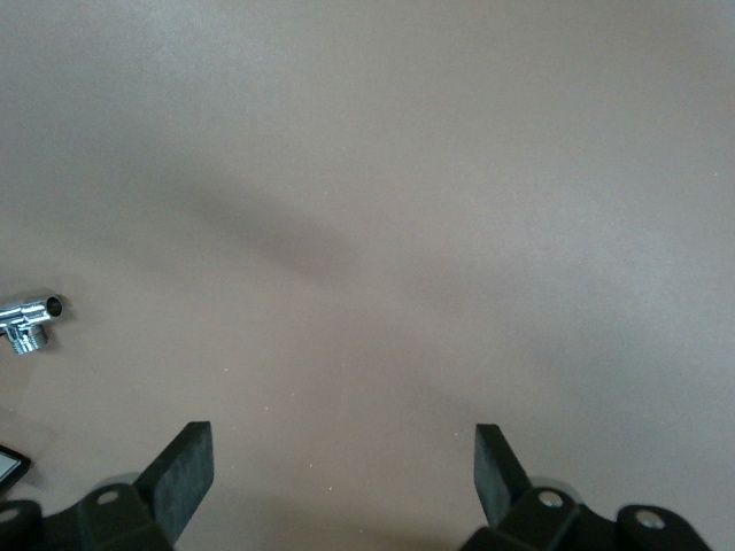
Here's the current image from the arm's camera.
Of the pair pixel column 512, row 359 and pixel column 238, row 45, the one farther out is pixel column 512, row 359.
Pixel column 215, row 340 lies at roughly 32.4cm from the camera.
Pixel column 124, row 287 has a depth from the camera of 31.5cm.
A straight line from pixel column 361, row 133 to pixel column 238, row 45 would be 9.3cm long.
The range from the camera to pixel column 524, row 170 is 29.1cm.
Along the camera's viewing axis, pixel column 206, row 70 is 28.0cm out.
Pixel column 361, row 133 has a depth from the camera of 28.7cm.
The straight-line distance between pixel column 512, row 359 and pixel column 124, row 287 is 28.4cm.
